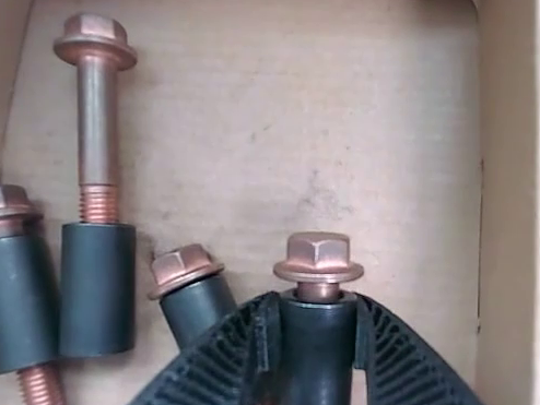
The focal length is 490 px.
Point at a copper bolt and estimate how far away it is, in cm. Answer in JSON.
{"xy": [94, 46], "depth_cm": 14.4}
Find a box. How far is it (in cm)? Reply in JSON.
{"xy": [384, 111], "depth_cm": 15.6}
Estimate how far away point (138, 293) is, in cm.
15.7
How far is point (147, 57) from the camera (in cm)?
16.3
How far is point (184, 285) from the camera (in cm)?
14.1
